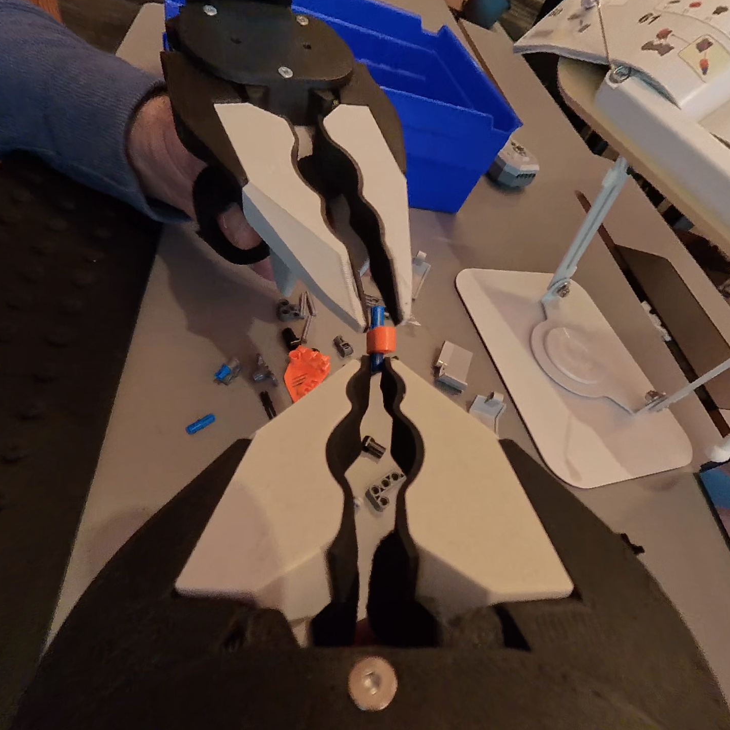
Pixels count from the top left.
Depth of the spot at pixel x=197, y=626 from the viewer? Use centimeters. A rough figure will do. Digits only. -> 6
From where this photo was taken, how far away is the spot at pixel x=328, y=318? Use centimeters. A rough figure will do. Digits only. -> 32
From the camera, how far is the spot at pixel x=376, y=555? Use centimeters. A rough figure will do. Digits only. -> 22
